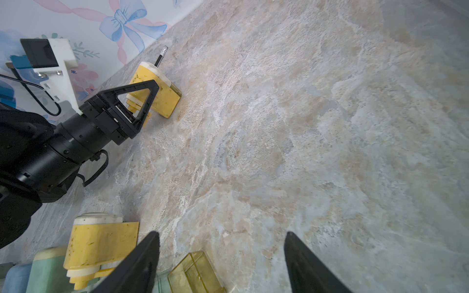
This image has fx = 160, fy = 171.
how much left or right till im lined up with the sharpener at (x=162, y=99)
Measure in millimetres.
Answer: left 119 millimetres
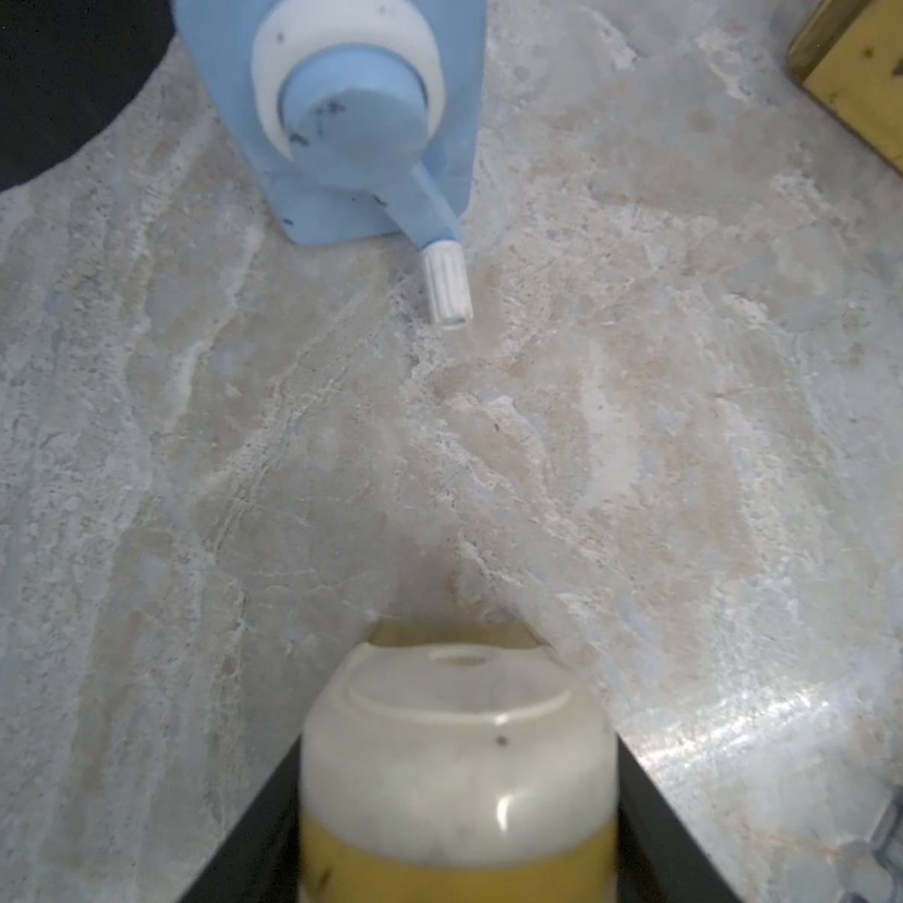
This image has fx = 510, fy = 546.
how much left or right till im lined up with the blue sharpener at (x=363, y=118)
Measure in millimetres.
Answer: left 17 millimetres
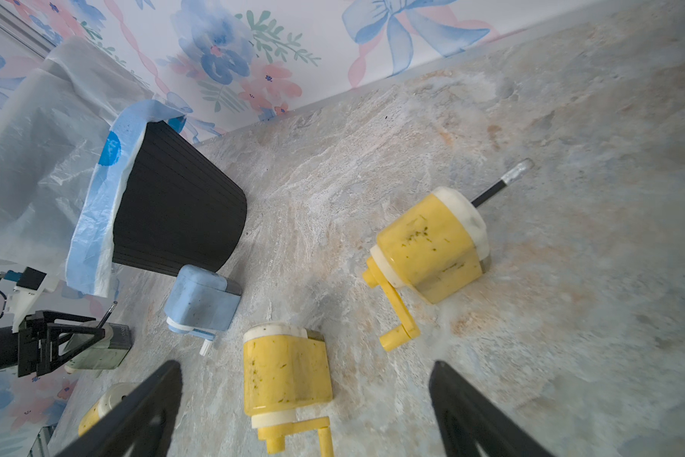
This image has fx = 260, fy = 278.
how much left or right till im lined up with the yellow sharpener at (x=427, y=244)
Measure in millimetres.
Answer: right 76 millimetres
